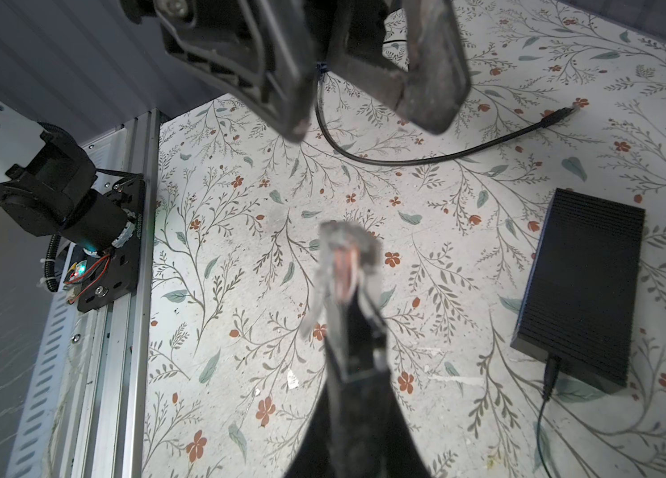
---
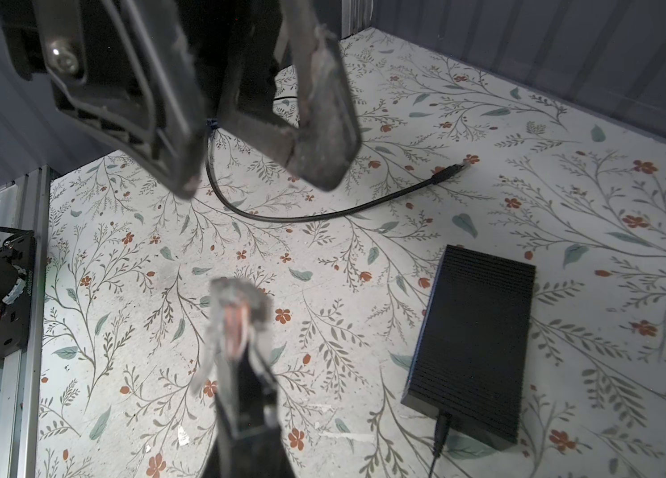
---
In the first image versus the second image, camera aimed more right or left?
left
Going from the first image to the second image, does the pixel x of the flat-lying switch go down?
yes
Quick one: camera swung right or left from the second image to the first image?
left
